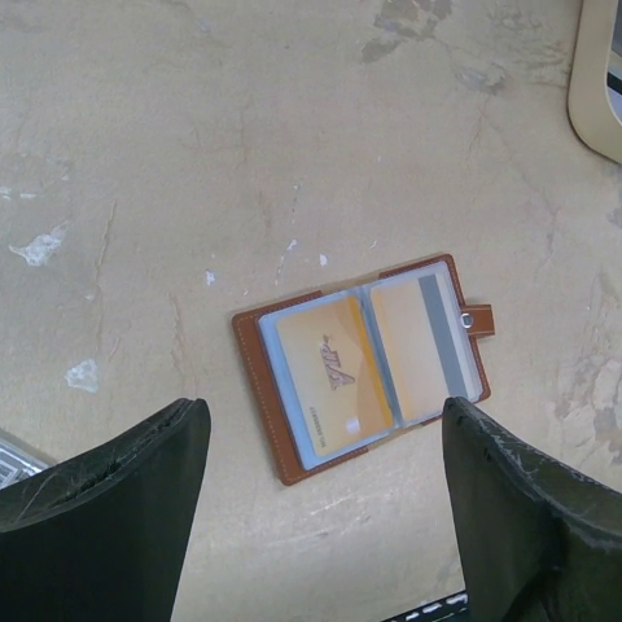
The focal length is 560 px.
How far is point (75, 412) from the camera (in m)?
0.29
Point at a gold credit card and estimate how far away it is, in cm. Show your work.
Pixel: (323, 333)
Edge pixels: (315, 307), (357, 442)
Apparent span = √((357 - 315)² + (442 - 307)²) = 141 px
True span ≈ 8.5 cm
Distance = focal length · true span / apparent span = 560 · 8.5 / 141 = 33.8 cm
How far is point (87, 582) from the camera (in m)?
0.08
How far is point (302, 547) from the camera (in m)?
0.33
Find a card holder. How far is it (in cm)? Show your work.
Pixel: (358, 353)
Edge pixels: (352, 287), (397, 434)
Apparent span = √((397 - 352)² + (434 - 287)²) = 154 px
True span ≈ 9.6 cm
Distance = focal length · true span / apparent span = 560 · 9.6 / 154 = 34.9 cm
